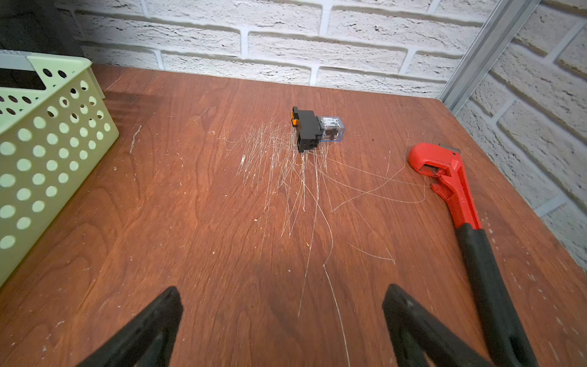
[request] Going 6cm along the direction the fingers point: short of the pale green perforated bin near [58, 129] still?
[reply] Yes.
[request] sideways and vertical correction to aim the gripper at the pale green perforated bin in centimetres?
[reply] Left: 21.5cm, up: 4.3cm.
